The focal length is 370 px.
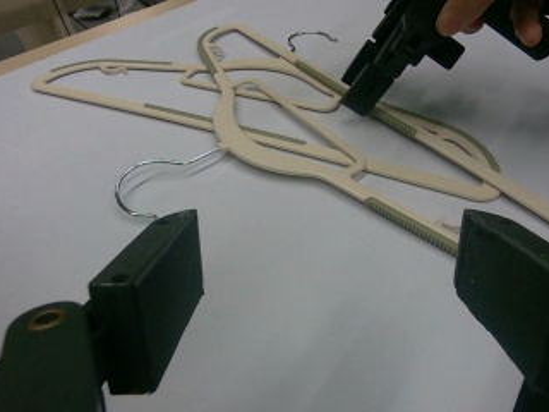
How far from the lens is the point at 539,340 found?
0.068m

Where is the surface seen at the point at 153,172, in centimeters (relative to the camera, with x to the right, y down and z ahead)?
(-8.5, -2.4, 27.0)

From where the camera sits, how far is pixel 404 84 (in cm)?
34.0

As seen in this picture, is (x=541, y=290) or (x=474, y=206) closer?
(x=541, y=290)

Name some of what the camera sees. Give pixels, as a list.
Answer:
- wire hook (119, 187)

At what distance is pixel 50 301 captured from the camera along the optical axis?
0.201 m

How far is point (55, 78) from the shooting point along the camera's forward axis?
38.0cm

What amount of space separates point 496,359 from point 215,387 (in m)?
0.128

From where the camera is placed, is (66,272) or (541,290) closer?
(541,290)

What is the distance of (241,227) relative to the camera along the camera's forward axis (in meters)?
0.228

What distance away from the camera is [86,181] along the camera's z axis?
26.8 cm

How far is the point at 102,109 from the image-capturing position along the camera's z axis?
0.335m

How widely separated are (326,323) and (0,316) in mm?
164

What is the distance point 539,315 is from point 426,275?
132mm

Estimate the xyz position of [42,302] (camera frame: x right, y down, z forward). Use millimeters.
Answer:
(-120, 50, 201)

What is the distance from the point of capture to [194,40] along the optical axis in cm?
42.8

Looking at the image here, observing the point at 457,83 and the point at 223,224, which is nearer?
the point at 223,224

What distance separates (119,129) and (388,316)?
0.252m
